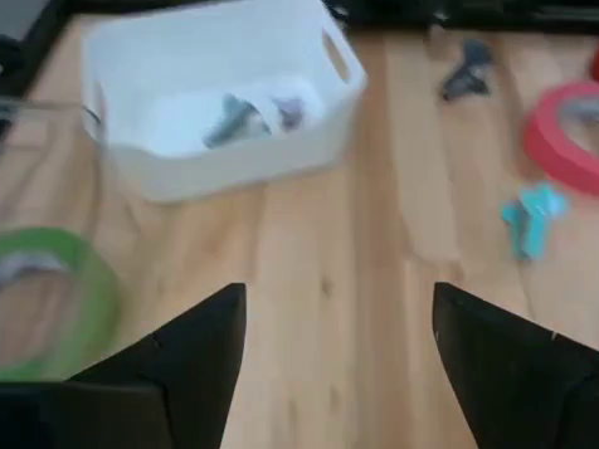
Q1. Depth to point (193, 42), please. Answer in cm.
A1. 35.5 cm

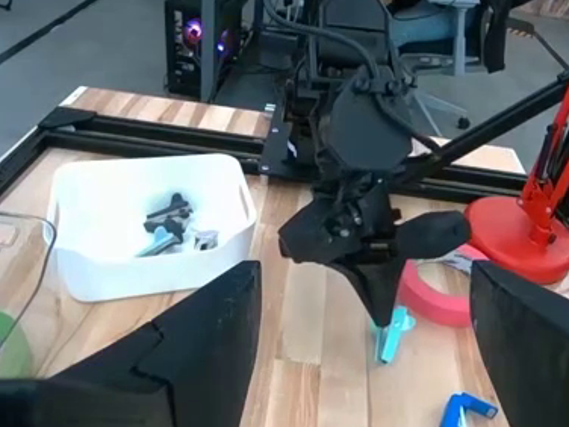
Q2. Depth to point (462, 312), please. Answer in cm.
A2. 49.9 cm

